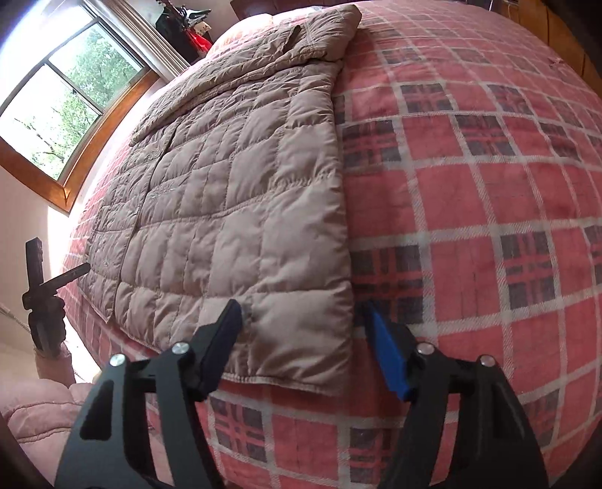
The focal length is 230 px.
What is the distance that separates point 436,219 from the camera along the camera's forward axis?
118mm

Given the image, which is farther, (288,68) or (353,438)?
(288,68)

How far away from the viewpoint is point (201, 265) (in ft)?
0.519

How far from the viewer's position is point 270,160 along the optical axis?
0.525 ft

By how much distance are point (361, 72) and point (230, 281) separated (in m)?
0.242

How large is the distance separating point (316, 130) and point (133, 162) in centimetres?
38.7

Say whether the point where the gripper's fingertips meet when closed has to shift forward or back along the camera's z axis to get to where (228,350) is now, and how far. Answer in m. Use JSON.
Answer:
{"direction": "back", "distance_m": 0.032}

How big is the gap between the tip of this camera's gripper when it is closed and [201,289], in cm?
7.5

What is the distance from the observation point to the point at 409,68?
0.171 metres

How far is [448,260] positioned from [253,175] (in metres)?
0.141

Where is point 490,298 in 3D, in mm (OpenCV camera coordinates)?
(100, 28, 91)

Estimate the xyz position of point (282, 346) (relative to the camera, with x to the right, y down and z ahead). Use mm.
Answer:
(-10, 51, 111)

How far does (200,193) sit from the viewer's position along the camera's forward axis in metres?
0.190

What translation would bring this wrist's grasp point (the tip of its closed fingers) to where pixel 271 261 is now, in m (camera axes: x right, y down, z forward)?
(-0.019, -0.028, 0.003)

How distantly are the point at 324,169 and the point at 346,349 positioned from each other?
10.3 centimetres

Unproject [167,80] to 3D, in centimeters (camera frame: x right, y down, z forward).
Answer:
(-120.7, -149.3, 140.8)

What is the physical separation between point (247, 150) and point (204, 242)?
82 millimetres

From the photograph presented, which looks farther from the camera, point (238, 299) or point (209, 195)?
point (209, 195)

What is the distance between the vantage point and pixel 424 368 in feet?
0.208

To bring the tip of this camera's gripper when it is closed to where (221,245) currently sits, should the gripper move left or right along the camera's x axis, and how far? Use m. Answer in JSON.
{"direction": "left", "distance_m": 0.057}

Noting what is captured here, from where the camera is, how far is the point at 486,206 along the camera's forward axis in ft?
0.346

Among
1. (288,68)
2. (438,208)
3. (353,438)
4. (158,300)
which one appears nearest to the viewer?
(353,438)

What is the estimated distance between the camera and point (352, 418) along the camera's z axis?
3.84 inches

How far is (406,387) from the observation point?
2.45 inches

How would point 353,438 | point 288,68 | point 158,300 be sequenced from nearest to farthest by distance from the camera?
point 353,438 < point 158,300 < point 288,68

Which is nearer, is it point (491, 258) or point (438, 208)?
point (491, 258)
